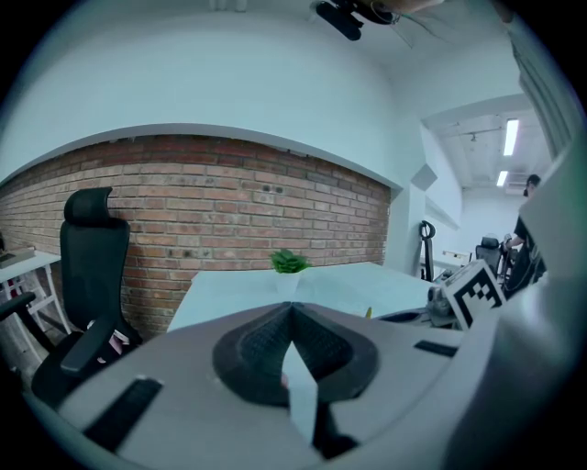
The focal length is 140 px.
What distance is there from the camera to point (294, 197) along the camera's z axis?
755 millimetres

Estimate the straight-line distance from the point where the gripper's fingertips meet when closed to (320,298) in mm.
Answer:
432

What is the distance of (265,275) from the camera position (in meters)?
0.66

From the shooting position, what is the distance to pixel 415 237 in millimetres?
1036

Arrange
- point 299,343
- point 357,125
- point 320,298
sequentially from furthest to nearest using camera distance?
point 357,125, point 320,298, point 299,343

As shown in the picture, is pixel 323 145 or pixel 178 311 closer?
pixel 178 311

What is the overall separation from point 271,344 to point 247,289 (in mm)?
487

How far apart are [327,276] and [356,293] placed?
19.2 centimetres

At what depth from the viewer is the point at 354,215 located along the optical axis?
941mm

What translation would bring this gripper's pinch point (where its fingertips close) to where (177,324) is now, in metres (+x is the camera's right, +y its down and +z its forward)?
(-0.305, 0.177, 0.149)

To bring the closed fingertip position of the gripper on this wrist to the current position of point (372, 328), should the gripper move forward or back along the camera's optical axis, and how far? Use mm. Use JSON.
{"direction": "back", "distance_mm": 51}

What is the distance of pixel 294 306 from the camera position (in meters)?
0.10

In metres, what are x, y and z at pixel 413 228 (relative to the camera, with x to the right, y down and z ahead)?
(1.077, -0.065, 1.003)

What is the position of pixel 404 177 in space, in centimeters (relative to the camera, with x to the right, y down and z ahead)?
(98.3, -51.0, 97.2)

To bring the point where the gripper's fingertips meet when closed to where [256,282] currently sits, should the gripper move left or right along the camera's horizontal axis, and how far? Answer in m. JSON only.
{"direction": "left", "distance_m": 0.165}

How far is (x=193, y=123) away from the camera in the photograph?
1.320 ft

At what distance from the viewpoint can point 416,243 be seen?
1.05m

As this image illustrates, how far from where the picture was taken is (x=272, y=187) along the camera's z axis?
0.70 metres

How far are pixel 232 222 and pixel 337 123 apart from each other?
804mm

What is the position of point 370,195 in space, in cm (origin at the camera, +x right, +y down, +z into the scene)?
(61.7, -31.3, 99.2)

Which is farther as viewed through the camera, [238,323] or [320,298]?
[320,298]

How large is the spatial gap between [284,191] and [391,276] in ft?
2.64

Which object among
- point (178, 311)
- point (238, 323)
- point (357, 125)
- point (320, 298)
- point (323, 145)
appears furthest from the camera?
point (357, 125)

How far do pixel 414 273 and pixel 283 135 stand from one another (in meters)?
1.61

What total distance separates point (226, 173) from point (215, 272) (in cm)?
48.9

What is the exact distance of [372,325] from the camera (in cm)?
6.2

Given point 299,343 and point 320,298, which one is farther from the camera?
point 320,298
